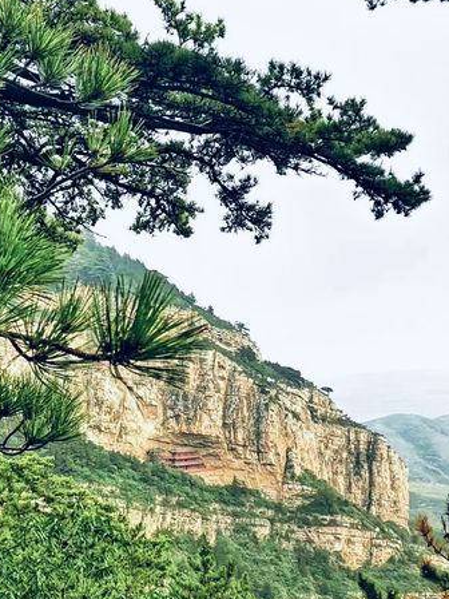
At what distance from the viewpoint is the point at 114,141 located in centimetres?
274

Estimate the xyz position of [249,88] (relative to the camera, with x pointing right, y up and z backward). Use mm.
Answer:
(210, 1869, -5368)

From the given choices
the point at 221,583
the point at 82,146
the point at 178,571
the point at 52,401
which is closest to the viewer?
the point at 52,401

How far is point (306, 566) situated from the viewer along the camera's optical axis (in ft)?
206

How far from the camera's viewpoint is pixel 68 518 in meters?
6.41

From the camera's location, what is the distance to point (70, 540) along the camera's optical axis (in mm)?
5727

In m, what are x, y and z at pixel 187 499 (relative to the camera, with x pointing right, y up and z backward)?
(-3.87, -20.26, -62.95)

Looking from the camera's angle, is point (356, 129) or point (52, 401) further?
point (356, 129)

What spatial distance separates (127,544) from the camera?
21.8ft

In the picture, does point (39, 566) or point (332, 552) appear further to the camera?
point (332, 552)

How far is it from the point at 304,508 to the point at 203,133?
75097 mm

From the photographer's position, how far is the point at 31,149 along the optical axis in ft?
15.9

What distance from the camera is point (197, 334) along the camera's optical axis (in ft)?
5.98

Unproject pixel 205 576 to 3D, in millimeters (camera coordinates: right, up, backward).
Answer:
(-422, -5630, -12660)

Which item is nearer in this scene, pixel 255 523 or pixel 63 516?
pixel 63 516

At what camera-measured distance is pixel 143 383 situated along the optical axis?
210cm

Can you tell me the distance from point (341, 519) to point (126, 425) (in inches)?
1087

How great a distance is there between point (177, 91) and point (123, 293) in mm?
4179

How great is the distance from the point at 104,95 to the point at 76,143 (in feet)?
2.97

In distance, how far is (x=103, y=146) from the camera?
110 inches

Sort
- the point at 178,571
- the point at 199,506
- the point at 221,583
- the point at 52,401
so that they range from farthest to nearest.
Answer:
1. the point at 199,506
2. the point at 221,583
3. the point at 178,571
4. the point at 52,401

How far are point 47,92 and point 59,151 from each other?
0.73 metres

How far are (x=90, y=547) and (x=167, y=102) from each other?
415 centimetres
